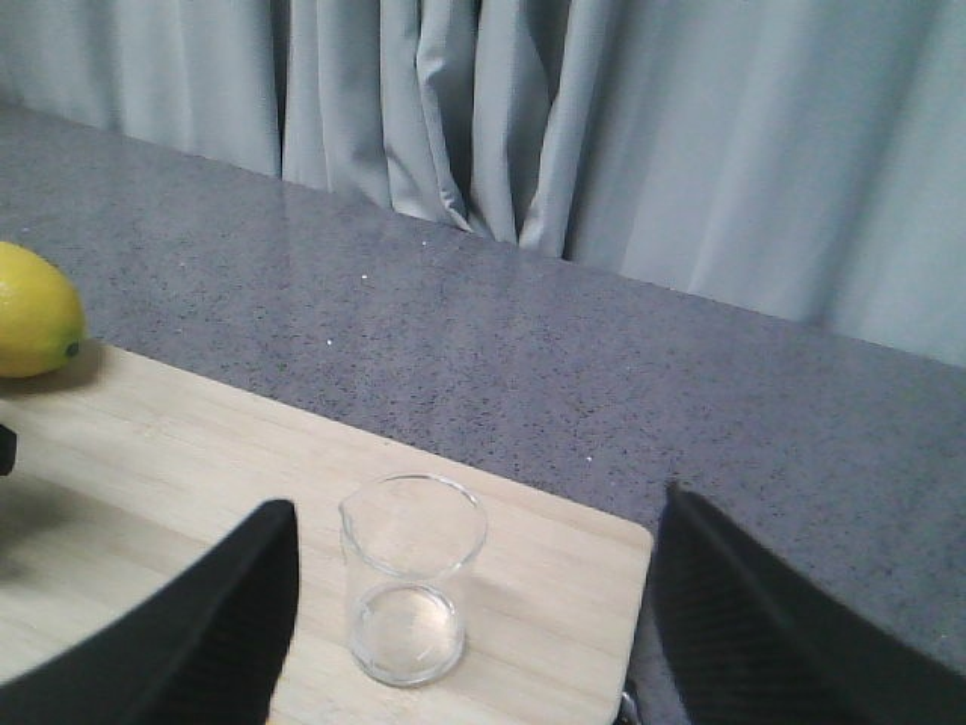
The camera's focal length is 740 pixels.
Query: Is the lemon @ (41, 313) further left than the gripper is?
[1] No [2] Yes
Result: 2
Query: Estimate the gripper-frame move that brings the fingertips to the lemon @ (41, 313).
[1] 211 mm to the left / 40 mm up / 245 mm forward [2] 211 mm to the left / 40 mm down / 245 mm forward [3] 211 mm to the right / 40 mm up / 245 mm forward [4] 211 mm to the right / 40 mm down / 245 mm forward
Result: 2
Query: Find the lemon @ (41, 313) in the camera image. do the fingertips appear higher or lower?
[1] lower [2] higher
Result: 1
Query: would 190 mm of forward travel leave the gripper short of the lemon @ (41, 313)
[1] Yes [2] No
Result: 1
